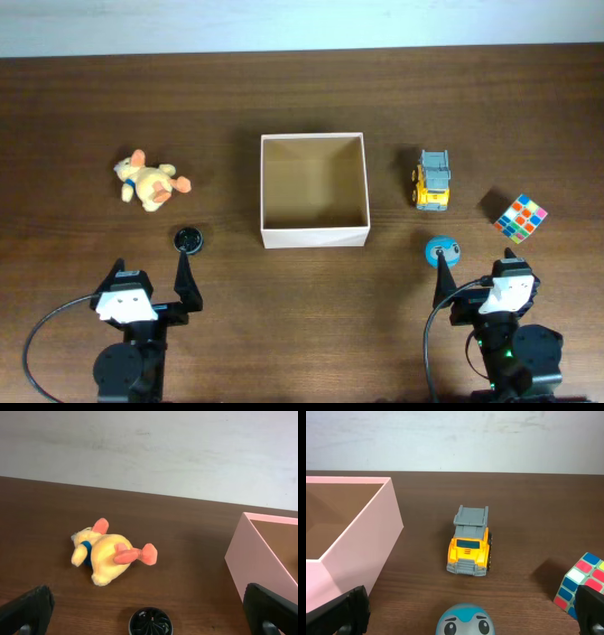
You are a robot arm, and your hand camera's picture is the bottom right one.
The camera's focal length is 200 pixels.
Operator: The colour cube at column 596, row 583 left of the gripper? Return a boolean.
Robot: false
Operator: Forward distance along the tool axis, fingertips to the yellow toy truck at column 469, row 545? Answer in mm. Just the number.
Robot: 167
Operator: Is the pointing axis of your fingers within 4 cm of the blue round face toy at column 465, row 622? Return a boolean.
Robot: false
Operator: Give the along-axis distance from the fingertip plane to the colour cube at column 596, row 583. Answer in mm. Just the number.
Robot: 102
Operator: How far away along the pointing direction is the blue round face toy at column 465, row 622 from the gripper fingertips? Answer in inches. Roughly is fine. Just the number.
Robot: 2
